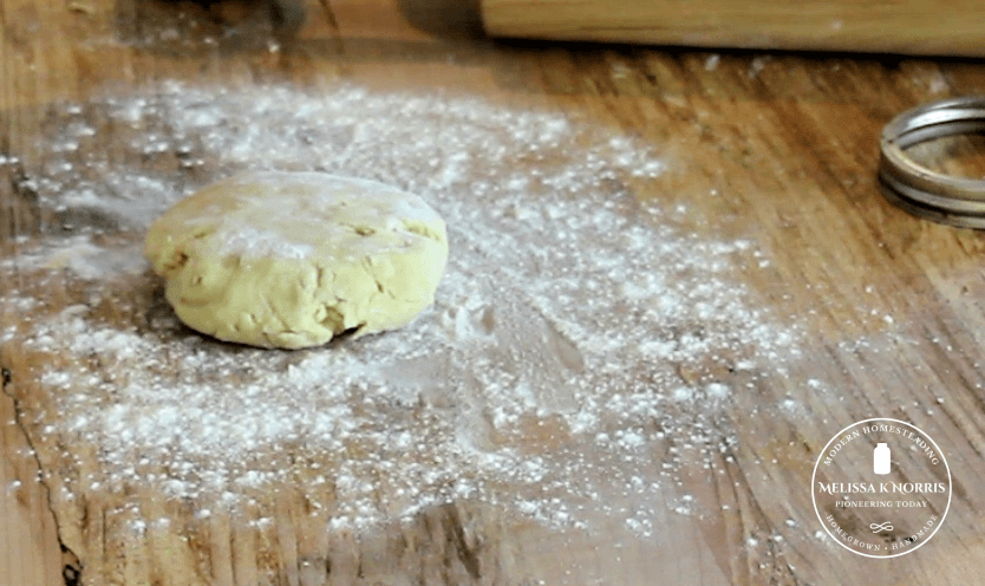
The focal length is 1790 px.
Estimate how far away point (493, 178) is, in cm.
81.9
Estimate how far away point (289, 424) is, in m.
0.68
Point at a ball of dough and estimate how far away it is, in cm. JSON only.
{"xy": [298, 256], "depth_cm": 70.2}
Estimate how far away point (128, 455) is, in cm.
66.4
